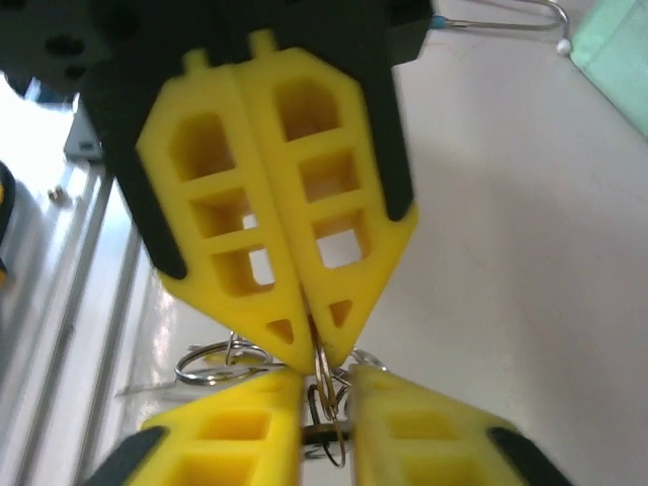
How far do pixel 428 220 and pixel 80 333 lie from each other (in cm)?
24.5

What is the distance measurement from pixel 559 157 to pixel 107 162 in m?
0.359

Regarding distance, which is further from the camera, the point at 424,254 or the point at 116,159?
the point at 424,254

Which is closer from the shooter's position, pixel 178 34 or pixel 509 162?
pixel 178 34

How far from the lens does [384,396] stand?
0.243 feet

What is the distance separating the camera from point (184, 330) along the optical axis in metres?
0.248

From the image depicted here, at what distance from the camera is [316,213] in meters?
0.075

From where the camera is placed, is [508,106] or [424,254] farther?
[508,106]

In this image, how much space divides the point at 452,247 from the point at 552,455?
0.459 feet

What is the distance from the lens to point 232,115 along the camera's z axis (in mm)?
68

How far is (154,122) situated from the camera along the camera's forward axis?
0.069 metres

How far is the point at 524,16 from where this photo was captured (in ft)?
1.352

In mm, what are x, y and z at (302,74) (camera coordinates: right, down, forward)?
(-3, -29, 68)

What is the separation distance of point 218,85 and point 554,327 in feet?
0.910

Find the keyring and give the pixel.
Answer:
(324,383)

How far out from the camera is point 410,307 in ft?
0.870

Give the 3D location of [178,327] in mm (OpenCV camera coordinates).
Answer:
(-90, 53, 249)

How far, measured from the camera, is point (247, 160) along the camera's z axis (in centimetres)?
7.0
